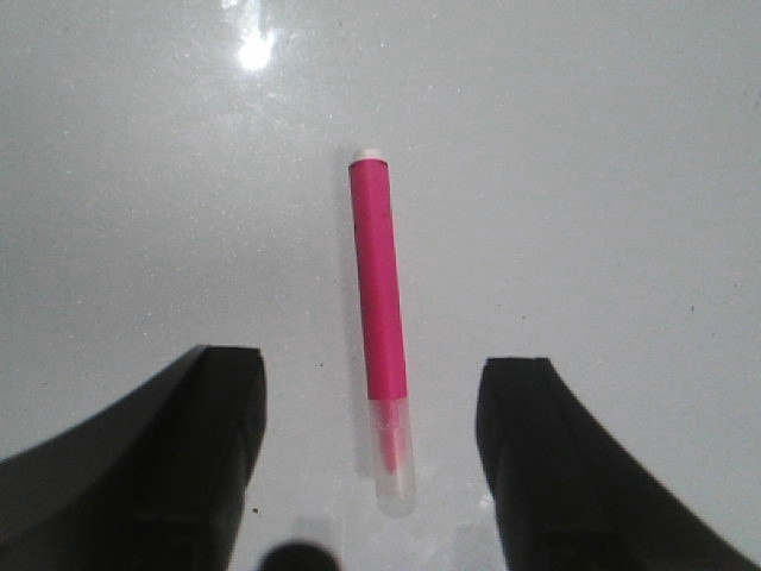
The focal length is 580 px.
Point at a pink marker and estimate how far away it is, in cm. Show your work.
Position in the image: (369, 171)
Edge pixels: (367, 150), (397, 514)
Size in the image = √((397 - 367)² + (514 - 150)²) = 365 px
True size ≈ 14.2 cm
Depth = focal length · true size / size in the image = 580 · 14.2 / 365 = 22.6 cm
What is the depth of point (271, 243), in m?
0.234
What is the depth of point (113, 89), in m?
0.237
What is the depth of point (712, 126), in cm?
26.0
